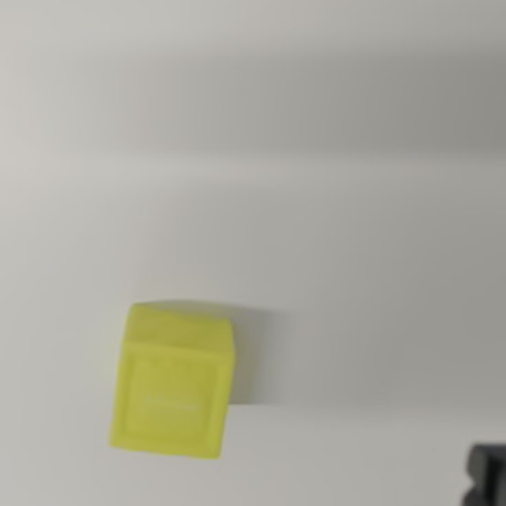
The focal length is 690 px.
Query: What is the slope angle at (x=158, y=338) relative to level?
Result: 87 deg
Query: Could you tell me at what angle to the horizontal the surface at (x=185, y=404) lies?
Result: 1 deg
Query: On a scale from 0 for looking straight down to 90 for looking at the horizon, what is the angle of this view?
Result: 14 deg
